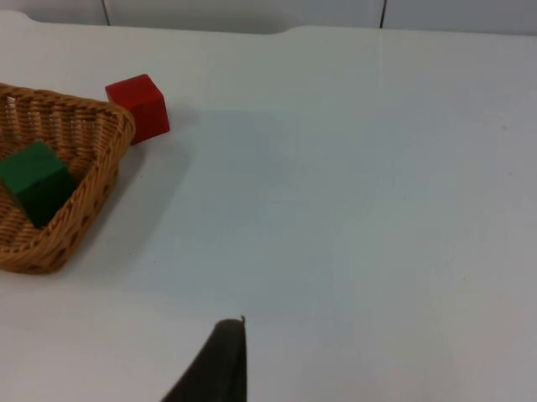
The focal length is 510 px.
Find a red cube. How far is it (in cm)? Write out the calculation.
Position in the image: (137, 94)
Endpoints: (128, 78), (150, 137)
Size in pixels = sqrt((150 - 128)^2 + (137 - 78)^2) = 63 px
True size: about 6.7 cm
Depth = focal length * true size / size in pixels = 510 * 6.7 / 63 = 54.2 cm
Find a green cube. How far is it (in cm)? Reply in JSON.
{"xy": [38, 182], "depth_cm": 44.9}
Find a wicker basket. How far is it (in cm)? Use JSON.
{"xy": [88, 133], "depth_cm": 52.8}
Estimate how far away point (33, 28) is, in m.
0.73
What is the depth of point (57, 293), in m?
0.45
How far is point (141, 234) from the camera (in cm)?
49.1
